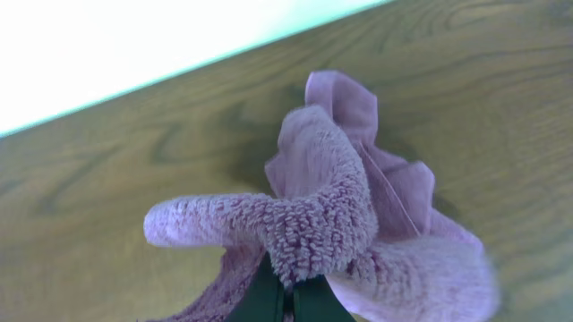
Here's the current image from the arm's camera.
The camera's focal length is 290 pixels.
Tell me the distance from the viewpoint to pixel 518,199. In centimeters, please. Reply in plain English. It's roughly 27.7 cm from the lens.
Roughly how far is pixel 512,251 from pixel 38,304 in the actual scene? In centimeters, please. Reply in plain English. They're about 46.4 cm apart.
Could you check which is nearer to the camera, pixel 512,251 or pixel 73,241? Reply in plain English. Pixel 512,251 is closer to the camera.
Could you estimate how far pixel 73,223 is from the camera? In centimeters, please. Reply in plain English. Roughly 31.2 cm from the viewpoint.
